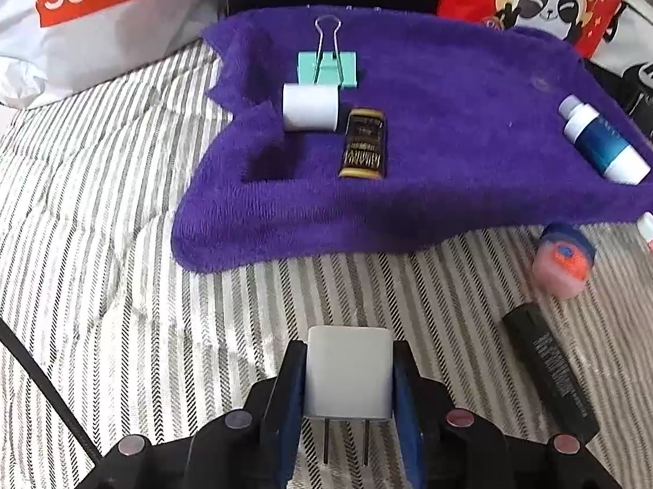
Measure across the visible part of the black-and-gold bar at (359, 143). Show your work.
True size ~ 2.2 cm
Opposite edges: (345, 142), (385, 145)
Size in the image = sqrt((385 - 345)**2 + (145 - 142)**2) = 40 px
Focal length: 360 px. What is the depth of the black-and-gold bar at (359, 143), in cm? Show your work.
Depth = focal length * true size / size in the image = 360 * 2.2 / 40 = 19.8 cm
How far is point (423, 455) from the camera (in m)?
0.071
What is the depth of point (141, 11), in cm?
18.6
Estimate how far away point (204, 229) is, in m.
0.147
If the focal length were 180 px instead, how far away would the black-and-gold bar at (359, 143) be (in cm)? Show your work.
Depth = focal length * true size / size in the image = 180 * 2.2 / 40 = 9.9 cm
